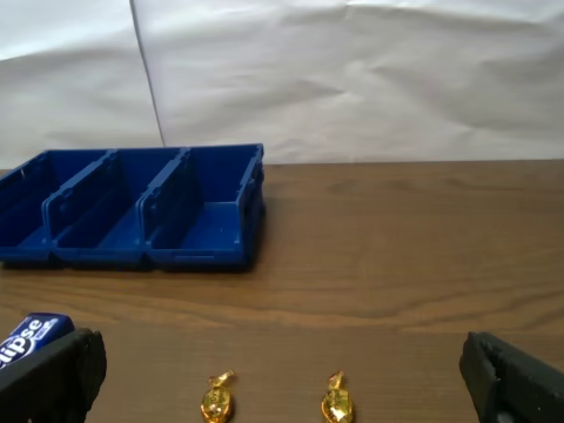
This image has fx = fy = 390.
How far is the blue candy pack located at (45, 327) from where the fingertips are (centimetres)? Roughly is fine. ~29cm
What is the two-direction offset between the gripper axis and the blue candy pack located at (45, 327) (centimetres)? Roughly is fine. left: 20cm, then down: 15cm
